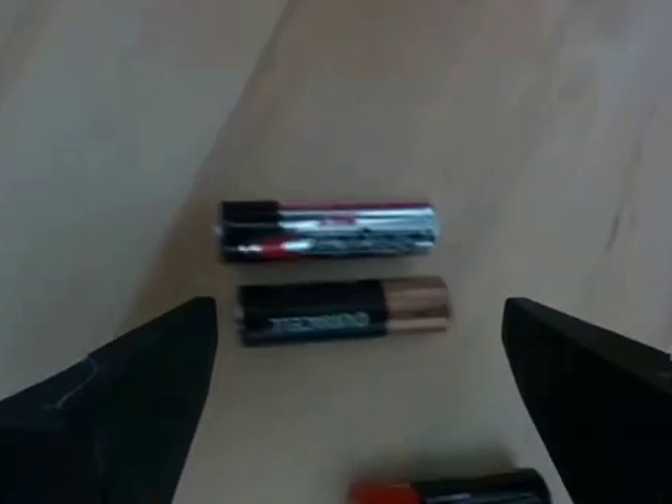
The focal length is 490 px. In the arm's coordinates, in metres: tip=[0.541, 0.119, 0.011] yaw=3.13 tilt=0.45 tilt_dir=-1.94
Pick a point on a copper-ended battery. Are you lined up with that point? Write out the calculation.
Copper-ended battery: at (345, 311)
Spot straight below the gripper: (357, 319)
Offset right in the picture: about -0.003 m
Offset up in the picture: about 0.002 m
Picture right, in the arm's axes = (cos(yaw), sin(yaw)) = (cos(3.13), sin(3.13)) = (-1.000, 0.012)
Picture up, in the arm's axes = (-sin(yaw), cos(yaw)) = (-0.012, -1.000)
Move = offset right * picture right + offset up * picture up = -0.003 * (-1.000, 0.012) + 0.002 * (-0.012, -1.000) = (0.003, -0.002) m
Goal = tip + move = (0.541, 0.119) + (0.003, -0.002) = (0.544, 0.117) m
Length of the move = sqrt(0.003^2 + (-0.002)^2) = 0.004 m
Lined up (within 0.02 m)? 0.004 < 0.02, so yes
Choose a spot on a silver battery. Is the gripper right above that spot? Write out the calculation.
Silver battery: at (329, 230)
Spot straight below the gripper: (357, 319)
Offset right in the picture: about -0.006 m
Offset up in the picture: about 0.020 m
Picture right, in the arm's axes = (cos(yaw), sin(yaw)) = (cos(3.13), sin(3.13)) = (-1.000, 0.012)
Picture up, in the arm's axes = (-sin(yaw), cos(yaw)) = (-0.012, -1.000)
Move = offset right * picture right + offset up * picture up = -0.006 * (-1.000, 0.012) + 0.020 * (-0.012, -1.000) = (0.006, -0.020) m
Goal = tip + move = (0.541, 0.119) + (0.006, -0.020) = (0.547, 0.099) m
Length of the move = sqrt(0.006^2 + (-0.020)^2) = 0.021 m
Lined up (within 0.02 m)? 0.021 >= 0.02, so no
